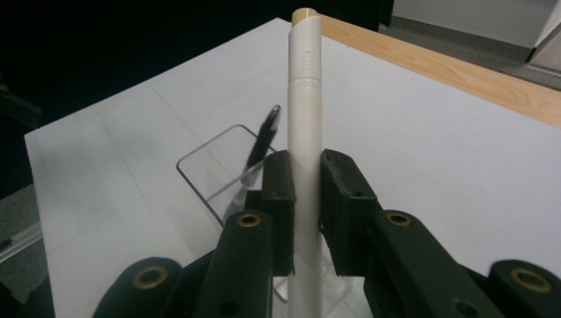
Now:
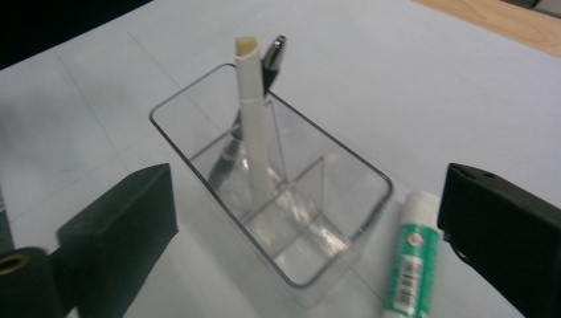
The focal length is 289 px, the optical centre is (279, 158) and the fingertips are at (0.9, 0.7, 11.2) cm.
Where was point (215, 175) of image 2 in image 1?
[226, 215]
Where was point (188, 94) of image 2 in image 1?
[208, 148]
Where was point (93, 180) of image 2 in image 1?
[120, 218]
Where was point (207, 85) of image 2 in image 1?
[222, 141]
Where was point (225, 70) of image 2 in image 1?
[237, 130]
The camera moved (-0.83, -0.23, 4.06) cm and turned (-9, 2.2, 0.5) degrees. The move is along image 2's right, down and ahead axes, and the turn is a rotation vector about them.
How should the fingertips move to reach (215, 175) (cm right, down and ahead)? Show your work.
Same point in image 1: (226, 215)
Lens distortion: small
Corrected for the turn = (226, 215) rotated by (9, -2.2, -0.5) degrees = (216, 170)
Shift in y = 170 - 175 = -5 px, too small to triangulate
Depth by eye ≈ 16.2 cm
Right of the camera = (x - centre x) × depth / focal length = (215 - 279) × 16.2 / 289 = -3.6 cm
Down from the camera = (y - centre y) × depth / focal length = (175 - 158) × 16.2 / 289 = 1.0 cm
Offset = (right, down, depth) - fingertips = (-3.6, 1.0, 16.2) - (0.9, 0.7, 11.2) = (-4.5, 0.3, 5.0) cm
Would closing now pinch that exact spot? no
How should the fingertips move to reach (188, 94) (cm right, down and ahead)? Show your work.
Same point in image 1: (208, 148)
Lens distortion: small
Corrected for the turn = (208, 148) rotated by (9, -2.2, -0.5) degrees = (194, 102)
Shift in y = 102 - 94 = 8 px, too small to triangulate
Depth by eye ≈ 17.5 cm
Right of the camera = (x - centre x) × depth / focal length = (188 - 279) × 17.5 / 289 = -5.5 cm
Down from the camera = (y - centre y) × depth / focal length = (94 - 158) × 17.5 / 289 = -3.9 cm
Offset = (right, down, depth) - fingertips = (-5.5, -3.9, 17.5) - (0.9, 0.7, 11.2) = (-6.4, -4.6, 6.3) cm
Would closing now pinch that exact spot? no
